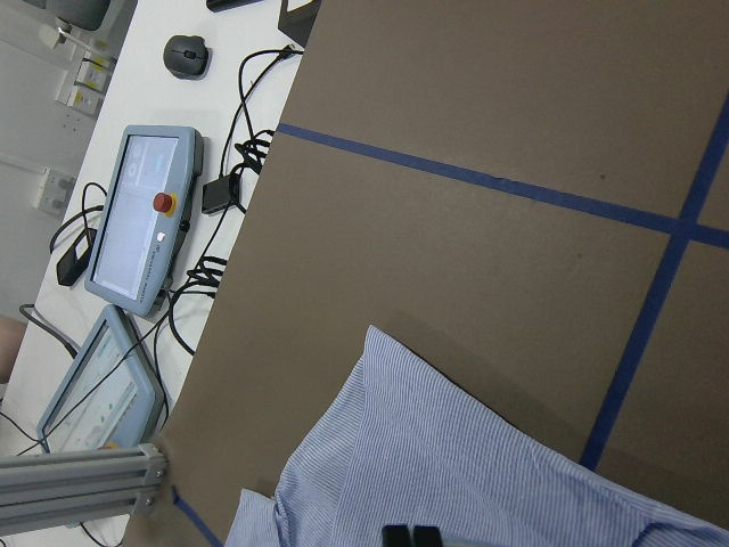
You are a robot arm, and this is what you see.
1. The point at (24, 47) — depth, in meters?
About 2.004 meters.
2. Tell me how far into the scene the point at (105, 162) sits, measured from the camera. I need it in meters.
I'd say 1.025 meters.
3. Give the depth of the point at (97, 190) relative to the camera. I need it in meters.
Close to 1.007 meters.
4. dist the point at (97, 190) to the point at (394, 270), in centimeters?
About 79.7 centimeters.
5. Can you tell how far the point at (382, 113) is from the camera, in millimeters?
It's 481 millimeters away.
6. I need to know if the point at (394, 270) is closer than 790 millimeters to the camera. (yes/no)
yes
